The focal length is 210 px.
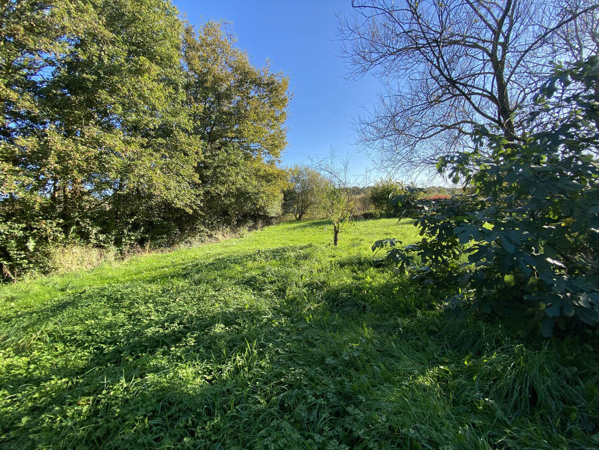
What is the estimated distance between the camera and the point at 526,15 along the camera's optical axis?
3367 mm

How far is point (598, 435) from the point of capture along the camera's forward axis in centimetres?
121

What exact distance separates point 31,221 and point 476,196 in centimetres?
1094

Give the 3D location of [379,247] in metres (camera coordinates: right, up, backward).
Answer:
(1.13, -0.32, -3.02)

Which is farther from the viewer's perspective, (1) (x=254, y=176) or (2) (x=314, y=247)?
(1) (x=254, y=176)

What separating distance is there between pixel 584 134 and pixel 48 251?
1141cm

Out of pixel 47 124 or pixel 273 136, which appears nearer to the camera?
pixel 47 124

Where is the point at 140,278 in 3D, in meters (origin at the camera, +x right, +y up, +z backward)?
(-3.64, -1.21, -4.85)

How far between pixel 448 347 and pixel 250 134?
15.1m

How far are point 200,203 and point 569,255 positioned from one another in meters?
12.7

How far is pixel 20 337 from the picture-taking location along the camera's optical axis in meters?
2.48

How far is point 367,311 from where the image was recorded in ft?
9.56

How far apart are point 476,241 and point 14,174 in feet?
31.9

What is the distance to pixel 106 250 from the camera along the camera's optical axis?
8.52 meters

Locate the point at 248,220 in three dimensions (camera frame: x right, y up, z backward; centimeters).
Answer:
(-482, 39, -1992)

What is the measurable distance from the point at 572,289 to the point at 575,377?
72cm

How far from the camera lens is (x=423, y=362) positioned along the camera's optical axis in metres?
1.92

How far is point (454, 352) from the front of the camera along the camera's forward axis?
2014 mm

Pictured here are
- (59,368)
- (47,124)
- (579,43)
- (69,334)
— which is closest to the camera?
(59,368)

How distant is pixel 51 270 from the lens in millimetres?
6359

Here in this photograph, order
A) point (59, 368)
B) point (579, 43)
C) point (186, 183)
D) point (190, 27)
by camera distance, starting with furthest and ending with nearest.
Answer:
point (190, 27)
point (186, 183)
point (579, 43)
point (59, 368)

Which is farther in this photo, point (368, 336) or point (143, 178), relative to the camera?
point (143, 178)

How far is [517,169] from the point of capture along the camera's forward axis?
1676mm
